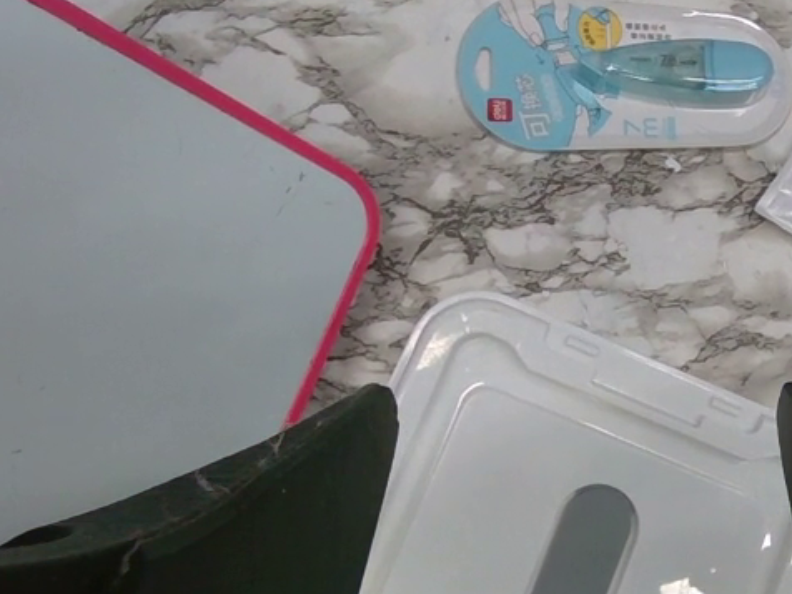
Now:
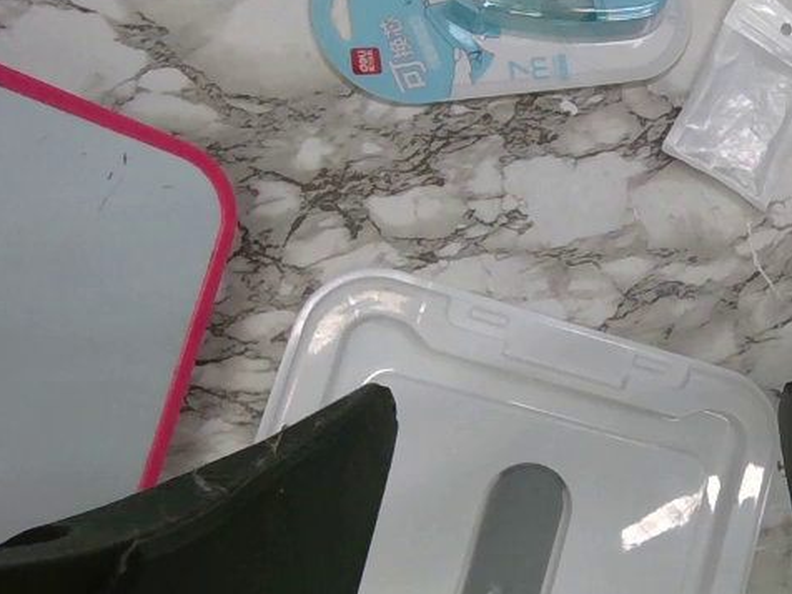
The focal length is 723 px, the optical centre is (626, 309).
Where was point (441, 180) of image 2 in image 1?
[552, 219]
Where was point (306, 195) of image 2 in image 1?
[435, 222]
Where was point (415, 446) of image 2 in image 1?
[500, 458]
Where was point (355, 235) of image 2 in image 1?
[472, 260]
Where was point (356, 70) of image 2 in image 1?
[490, 117]
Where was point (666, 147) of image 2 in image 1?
[759, 208]
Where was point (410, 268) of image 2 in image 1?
[516, 295]
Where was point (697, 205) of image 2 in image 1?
[783, 264]
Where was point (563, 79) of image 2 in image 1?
[670, 138]
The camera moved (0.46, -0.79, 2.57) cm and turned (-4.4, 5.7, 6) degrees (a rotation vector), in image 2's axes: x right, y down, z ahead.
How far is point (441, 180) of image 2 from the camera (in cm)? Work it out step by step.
Same point in image 1: (552, 219)
Lens distortion: small
Corrected for the turn = (552, 219) rotated by (4.4, -5.7, -6) degrees = (465, 172)
Shift in x = 465 - 441 = 24 px
Pixels from centre = 465 - 626 = -161 px
Depth = (focal length · move right - pixels from centre · move ahead) / shift = (723 · 0.46 - (-161) · 2.57) / 24 = (332.58 - (-413.77)) / 24 = 746.35 / 24 = 31.1 cm
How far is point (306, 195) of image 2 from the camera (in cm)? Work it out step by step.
Same point in image 1: (435, 222)
Lens distortion: small
Corrected for the turn = (435, 222) rotated by (4.4, -5.7, -6) degrees = (342, 187)
Shift in x = 342 - 306 = 36 px
Pixels from centre = 342 - 626 = -284 px
Depth = (focal length · move right - pixels from centre · move ahead) / shift = (723 · 0.46 - (-284) · 2.57) / 36 = (332.58 - (-729.88)) / 36 = 1062.46 / 36 = 29.5 cm
